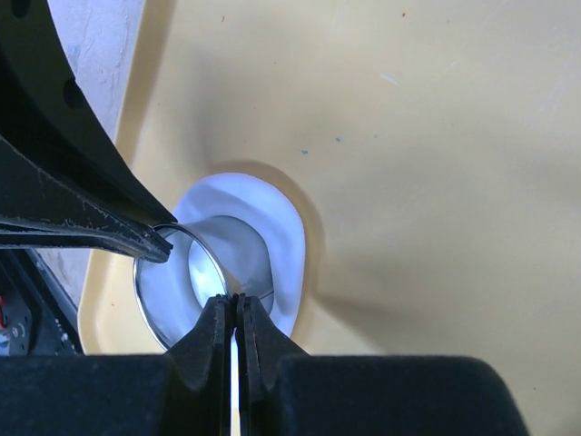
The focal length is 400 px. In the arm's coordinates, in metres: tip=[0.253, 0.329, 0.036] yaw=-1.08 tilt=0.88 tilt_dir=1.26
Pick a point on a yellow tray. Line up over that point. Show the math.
Yellow tray: pixel (420, 113)
Where the gripper would land: (262, 281)
Offset right in the image ≈ 0.052 m
Offset up in the image ≈ 0.064 m
Image right, in the arm's axes = (cos(yaw), sin(yaw)) = (cos(-1.08), sin(-1.08)) = (0.471, -0.882)
Image up, in the arm's axes = (-sin(yaw), cos(yaw)) = (0.882, 0.471)
Move = offset right × image right + offset up × image up = 0.052 × (0.471, -0.882) + 0.064 × (0.882, 0.471) = (0.081, -0.016) m
New position = tip + move = (0.253, 0.329) + (0.081, -0.016) = (0.334, 0.313) m
Length of the move = √(0.081² + (-0.016)²) = 0.083 m
Lined up before the move (within 0.02 m)? 0.083 ≥ 0.02, so no
